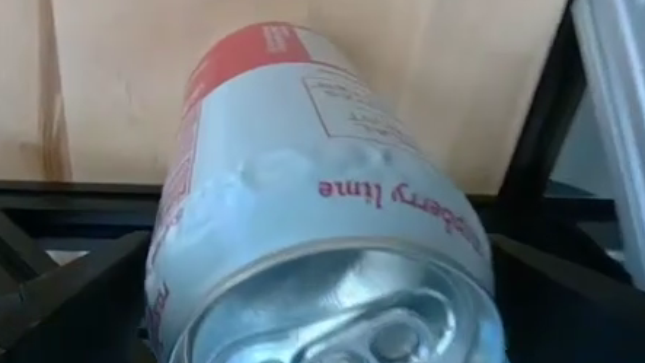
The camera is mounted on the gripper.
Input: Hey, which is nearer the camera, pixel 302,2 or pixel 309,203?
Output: The closer one is pixel 309,203.
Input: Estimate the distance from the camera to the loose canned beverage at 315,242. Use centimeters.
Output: The loose canned beverage at 315,242 sits about 6.9 centimeters away.
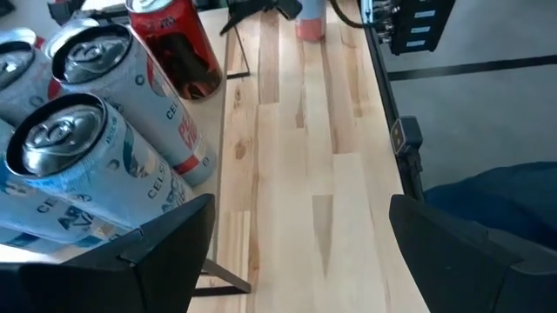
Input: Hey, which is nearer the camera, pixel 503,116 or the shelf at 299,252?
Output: The closer one is the shelf at 299,252.
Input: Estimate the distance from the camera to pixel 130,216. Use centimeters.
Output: Pixel 130,216 sits about 17.9 centimeters away.
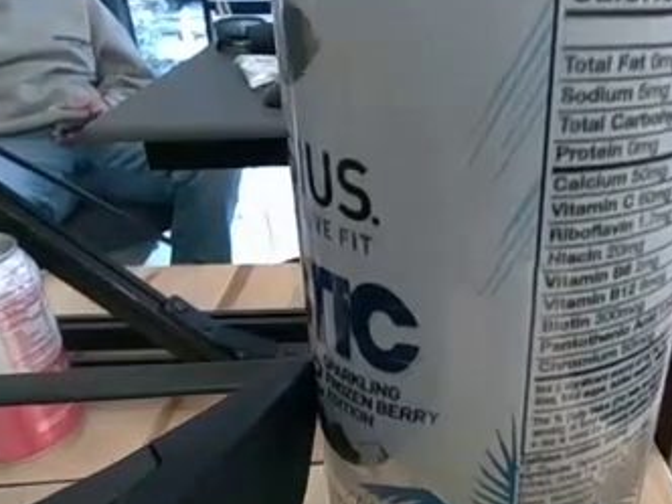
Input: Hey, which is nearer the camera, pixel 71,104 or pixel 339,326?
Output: The closer one is pixel 339,326.
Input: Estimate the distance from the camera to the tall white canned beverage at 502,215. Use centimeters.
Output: The tall white canned beverage at 502,215 sits about 6.5 centimeters away.
